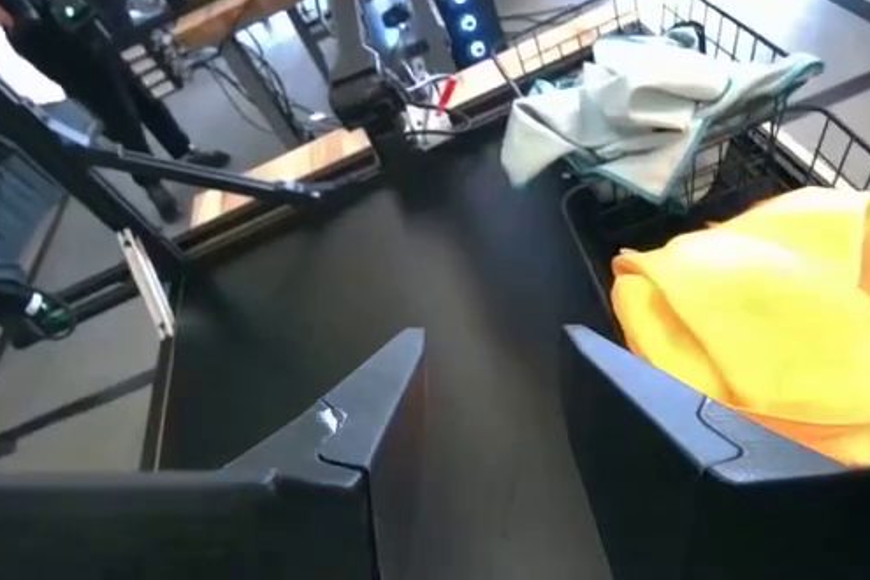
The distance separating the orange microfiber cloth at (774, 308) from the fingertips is 302 mm.
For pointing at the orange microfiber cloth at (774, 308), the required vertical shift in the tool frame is down.
